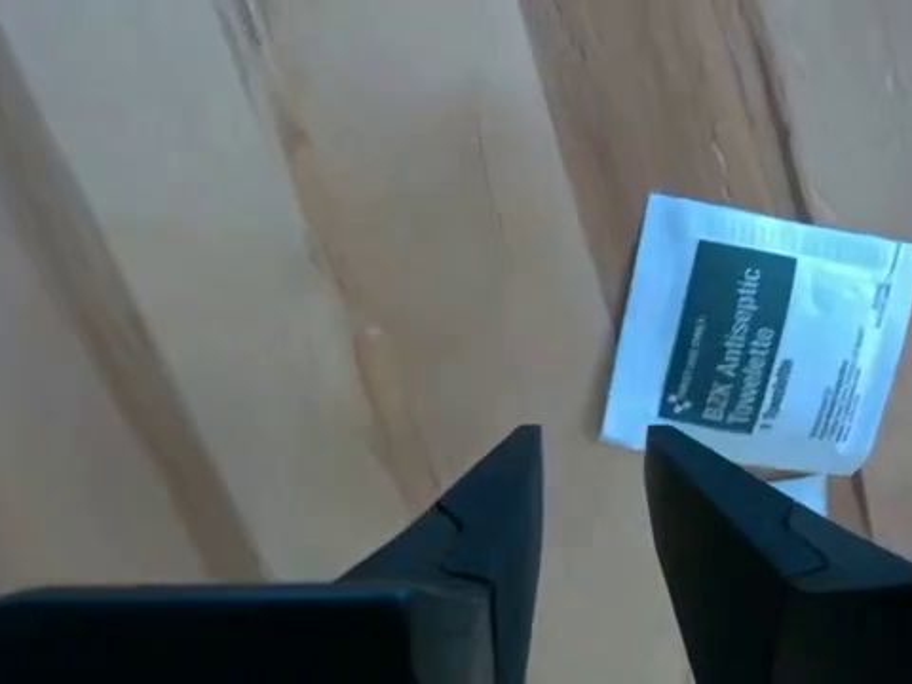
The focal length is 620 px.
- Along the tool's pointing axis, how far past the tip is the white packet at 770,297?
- 3.0 cm
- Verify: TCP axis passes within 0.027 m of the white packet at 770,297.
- no
